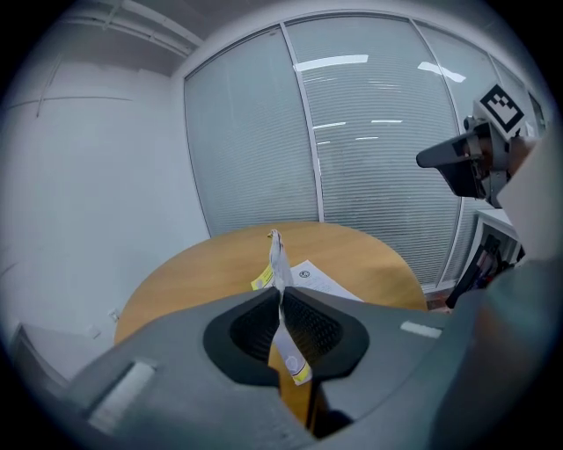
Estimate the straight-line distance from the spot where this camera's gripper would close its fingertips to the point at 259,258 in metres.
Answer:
0.38

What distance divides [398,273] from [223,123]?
4.432 feet

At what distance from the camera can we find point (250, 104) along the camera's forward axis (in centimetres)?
76.0

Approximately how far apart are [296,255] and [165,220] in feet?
3.96

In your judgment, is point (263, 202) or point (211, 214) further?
point (211, 214)

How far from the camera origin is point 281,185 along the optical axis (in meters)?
0.89

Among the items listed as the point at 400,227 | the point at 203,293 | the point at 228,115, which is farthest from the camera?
the point at 228,115

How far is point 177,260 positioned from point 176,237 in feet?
2.26

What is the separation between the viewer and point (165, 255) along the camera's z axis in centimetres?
94.7

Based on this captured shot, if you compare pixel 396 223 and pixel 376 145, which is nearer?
pixel 376 145

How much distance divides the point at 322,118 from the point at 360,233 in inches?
28.08

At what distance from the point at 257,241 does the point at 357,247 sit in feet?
1.46

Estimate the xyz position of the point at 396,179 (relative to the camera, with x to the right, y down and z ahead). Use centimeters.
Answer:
(71.0, -26.7, 65.2)

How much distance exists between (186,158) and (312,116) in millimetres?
1160

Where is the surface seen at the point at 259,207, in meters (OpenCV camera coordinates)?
(-0.168, -0.113, 0.997)

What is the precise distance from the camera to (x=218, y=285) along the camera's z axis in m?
0.35

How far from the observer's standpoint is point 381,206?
73.2 centimetres

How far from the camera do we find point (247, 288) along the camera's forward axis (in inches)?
12.98

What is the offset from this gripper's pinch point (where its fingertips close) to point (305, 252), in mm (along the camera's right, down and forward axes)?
(78, 56, 359)

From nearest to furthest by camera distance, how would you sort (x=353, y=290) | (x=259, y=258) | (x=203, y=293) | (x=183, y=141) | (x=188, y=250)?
(x=353, y=290)
(x=203, y=293)
(x=259, y=258)
(x=188, y=250)
(x=183, y=141)

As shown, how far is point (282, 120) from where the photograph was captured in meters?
0.75

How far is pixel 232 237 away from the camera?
2.409 ft

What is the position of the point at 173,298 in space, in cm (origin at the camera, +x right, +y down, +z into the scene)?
(-32.2, 22.7, 29.8)

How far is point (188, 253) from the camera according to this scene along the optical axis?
60.1cm

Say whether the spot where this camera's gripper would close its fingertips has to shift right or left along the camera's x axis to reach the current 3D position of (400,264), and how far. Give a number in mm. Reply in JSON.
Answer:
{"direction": "right", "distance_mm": 345}

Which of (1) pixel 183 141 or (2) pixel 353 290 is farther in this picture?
(1) pixel 183 141

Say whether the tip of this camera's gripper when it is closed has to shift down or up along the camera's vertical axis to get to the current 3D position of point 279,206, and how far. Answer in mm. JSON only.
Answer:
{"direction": "up", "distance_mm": 166}
